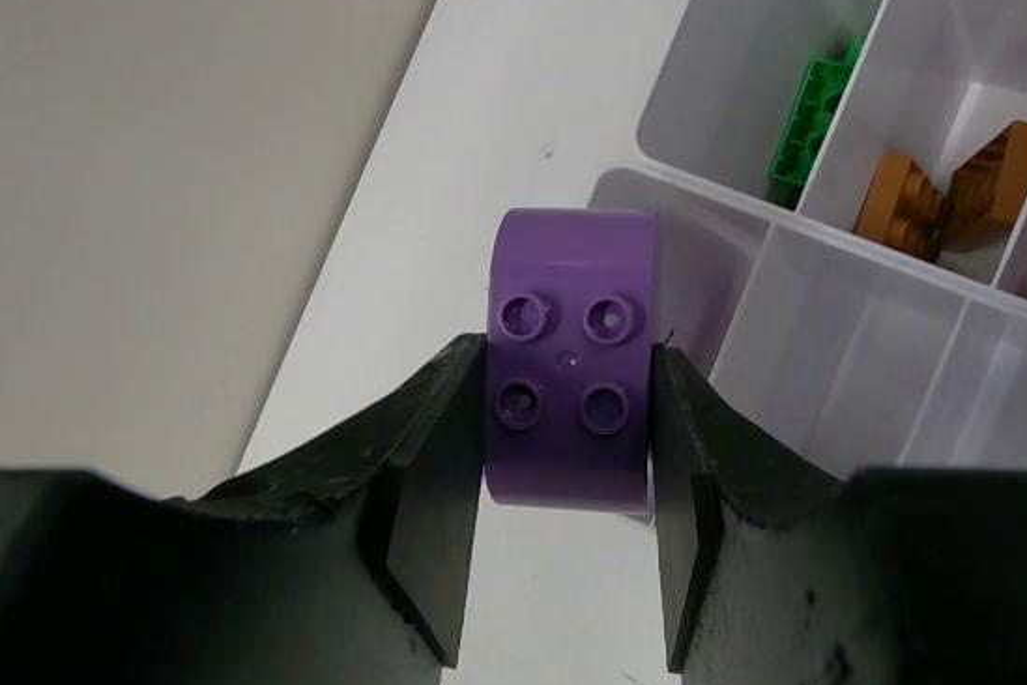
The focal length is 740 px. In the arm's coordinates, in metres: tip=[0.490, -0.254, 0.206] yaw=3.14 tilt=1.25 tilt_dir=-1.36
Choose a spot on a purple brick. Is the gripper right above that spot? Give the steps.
Purple brick: at (571, 320)
Spot straight below the gripper: (568, 363)
Gap right in the image ≈ 0.008 m
Gap up in the image ≈ 0.006 m
Image right, in the arm's axes = (cos(yaw), sin(yaw)) = (cos(3.14), sin(3.14)) = (-1.000, 0.002)
Image up, in the arm's axes = (-sin(yaw), cos(yaw)) = (-0.002, -1.000)
Move = gap right × image right + gap up × image up = 0.008 × (-1.000, 0.002) + 0.006 × (-0.002, -1.000) = (-0.008, -0.006) m
Goal = tip + move = (0.490, -0.254) + (-0.008, -0.006) = (0.482, -0.260) m
Distance to move = √((-0.008)² + (-0.006)²) = 0.010 m
Lined up (within 0.02 m)? 0.010 < 0.02, so yes
